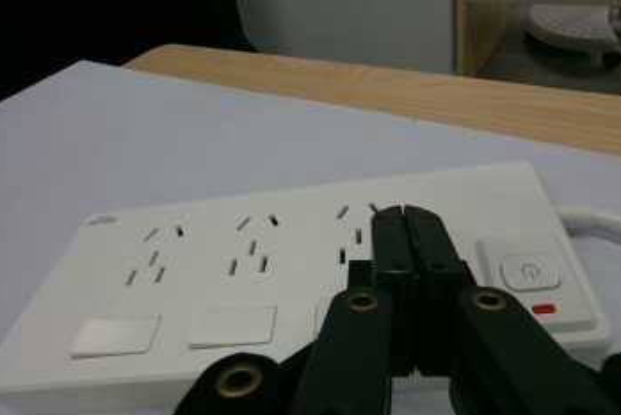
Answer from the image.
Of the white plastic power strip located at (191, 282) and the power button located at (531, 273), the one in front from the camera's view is the power button.
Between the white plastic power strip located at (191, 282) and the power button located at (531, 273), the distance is 125 mm.
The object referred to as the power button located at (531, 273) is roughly 18 mm long.
